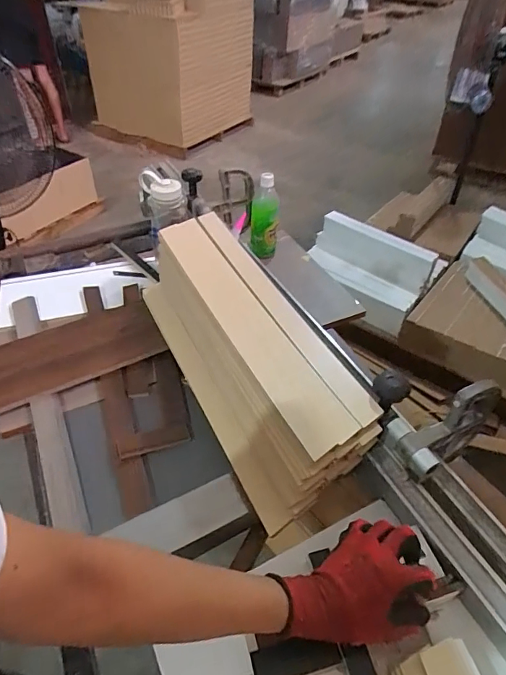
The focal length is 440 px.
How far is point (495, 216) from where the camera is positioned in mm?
2043

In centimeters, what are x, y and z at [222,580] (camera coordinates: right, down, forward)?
(-2.8, 22.4, 40.5)

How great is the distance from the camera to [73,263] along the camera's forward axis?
110.4 cm

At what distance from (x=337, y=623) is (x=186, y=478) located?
335mm

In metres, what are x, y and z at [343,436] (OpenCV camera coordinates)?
(0.111, 0.121, 0.539)

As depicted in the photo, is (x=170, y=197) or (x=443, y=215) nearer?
(x=170, y=197)

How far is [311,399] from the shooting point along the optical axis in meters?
0.578

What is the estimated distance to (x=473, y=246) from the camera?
207.9cm

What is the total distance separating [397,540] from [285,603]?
5.78 inches

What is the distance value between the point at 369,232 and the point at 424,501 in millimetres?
1596

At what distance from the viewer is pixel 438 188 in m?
2.131

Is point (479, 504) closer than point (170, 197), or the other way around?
point (479, 504)

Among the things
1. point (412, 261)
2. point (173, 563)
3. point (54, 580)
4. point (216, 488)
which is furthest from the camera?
point (412, 261)

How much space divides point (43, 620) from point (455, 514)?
1.530 feet

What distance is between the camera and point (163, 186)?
0.948m

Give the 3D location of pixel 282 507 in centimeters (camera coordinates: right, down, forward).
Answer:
(4.0, 22.5, 58.1)

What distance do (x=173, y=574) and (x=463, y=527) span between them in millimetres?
366

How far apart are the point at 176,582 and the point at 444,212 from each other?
7.299ft

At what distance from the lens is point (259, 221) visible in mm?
1024

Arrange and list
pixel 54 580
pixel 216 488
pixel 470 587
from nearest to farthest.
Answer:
pixel 54 580 < pixel 470 587 < pixel 216 488

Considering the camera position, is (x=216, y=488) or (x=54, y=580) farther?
(x=216, y=488)

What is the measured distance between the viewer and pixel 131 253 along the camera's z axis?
114.1 cm

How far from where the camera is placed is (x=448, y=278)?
6.321ft
